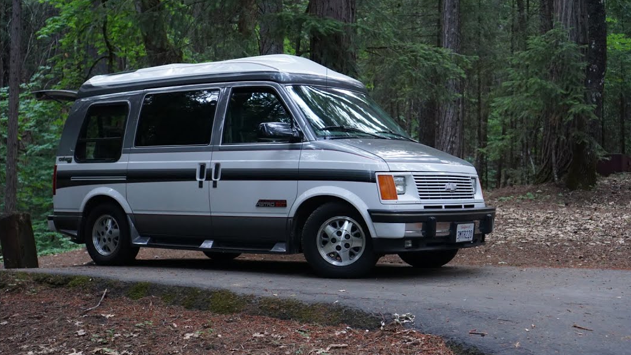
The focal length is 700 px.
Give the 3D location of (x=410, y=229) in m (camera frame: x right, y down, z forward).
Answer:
(1.01, 0.56, 7.49)

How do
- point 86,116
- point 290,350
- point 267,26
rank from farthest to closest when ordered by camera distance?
point 267,26 → point 86,116 → point 290,350

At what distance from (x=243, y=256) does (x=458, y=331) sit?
7117mm

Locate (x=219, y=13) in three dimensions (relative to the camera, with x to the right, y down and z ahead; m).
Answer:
(-1.73, -2.95, 12.72)

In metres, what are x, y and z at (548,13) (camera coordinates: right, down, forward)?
(8.62, -6.05, 26.01)

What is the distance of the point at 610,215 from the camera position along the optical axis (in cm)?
1394

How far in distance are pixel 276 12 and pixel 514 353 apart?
8.55 metres

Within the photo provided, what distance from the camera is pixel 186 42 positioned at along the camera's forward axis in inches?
604

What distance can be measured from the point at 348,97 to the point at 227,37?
5048mm

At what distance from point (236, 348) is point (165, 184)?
13.9 feet

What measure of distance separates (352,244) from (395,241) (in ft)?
1.80

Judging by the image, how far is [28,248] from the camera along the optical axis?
397 inches

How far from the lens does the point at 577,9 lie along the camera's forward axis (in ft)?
53.5

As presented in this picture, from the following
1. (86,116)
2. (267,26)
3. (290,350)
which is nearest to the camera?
(290,350)

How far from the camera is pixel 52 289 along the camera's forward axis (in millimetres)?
7611

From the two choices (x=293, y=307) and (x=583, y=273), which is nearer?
(x=293, y=307)

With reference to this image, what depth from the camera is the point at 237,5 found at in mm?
12464

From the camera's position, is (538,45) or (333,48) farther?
(538,45)

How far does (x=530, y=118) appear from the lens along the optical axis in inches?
665

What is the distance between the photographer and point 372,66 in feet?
54.5

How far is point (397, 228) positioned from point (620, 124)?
119ft

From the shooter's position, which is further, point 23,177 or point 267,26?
point 23,177

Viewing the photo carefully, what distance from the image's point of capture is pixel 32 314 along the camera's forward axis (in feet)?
21.6
